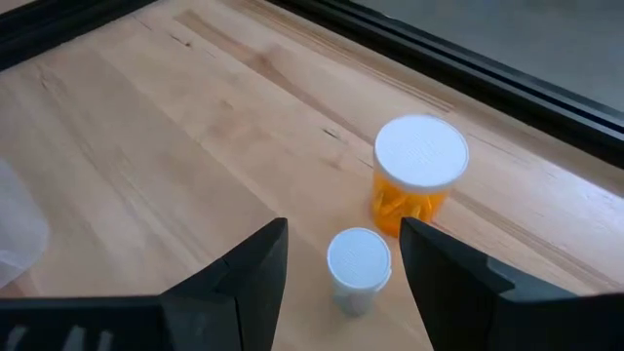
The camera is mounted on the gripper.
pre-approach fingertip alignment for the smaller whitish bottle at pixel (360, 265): Right by 0.6 cm / down by 2.4 cm
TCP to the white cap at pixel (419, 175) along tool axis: 3.9 cm
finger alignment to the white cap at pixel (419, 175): Right by 3.5 cm / up by 0.5 cm
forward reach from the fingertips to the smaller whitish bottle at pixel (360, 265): 1.1 cm
